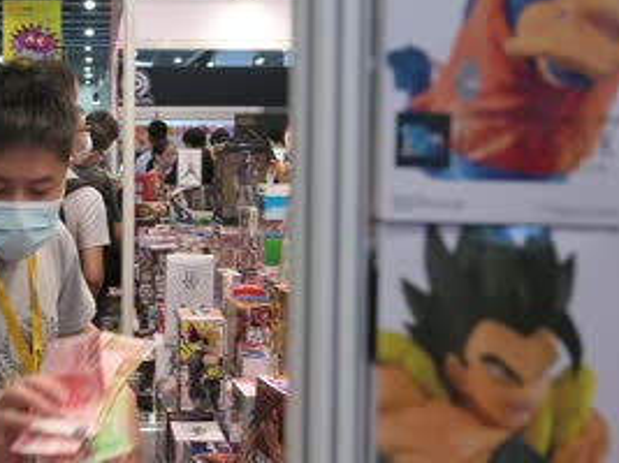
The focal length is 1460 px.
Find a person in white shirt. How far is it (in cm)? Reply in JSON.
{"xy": [86, 216], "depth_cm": 399.2}
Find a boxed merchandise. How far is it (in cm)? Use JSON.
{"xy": [200, 359], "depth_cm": 319.3}
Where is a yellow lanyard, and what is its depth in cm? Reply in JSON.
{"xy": [5, 304], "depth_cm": 230.6}
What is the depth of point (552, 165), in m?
1.677
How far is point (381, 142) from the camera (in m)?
1.680
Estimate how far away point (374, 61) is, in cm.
168.2
